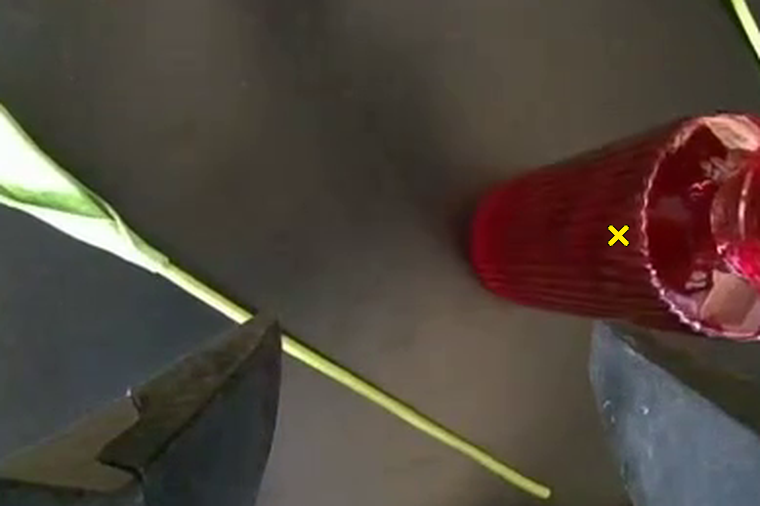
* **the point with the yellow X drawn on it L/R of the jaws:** Right
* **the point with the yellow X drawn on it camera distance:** 0.150 meters
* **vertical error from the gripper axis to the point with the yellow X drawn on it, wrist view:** 0.005 meters up
